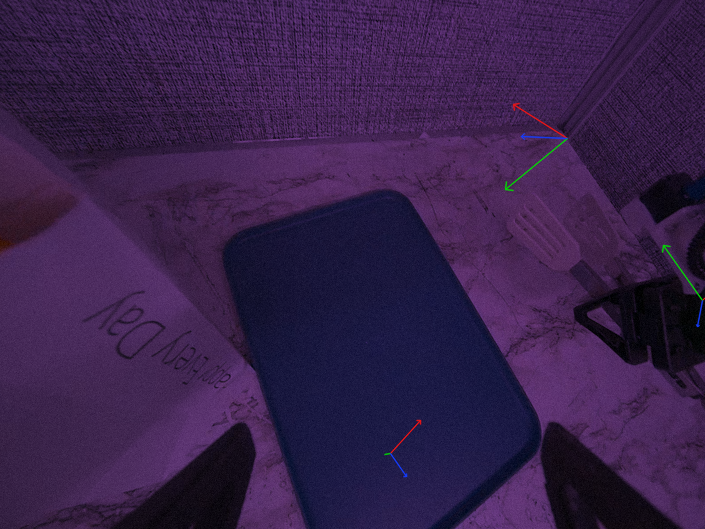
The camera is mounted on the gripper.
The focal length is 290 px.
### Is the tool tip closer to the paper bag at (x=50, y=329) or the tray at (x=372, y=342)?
paper bag

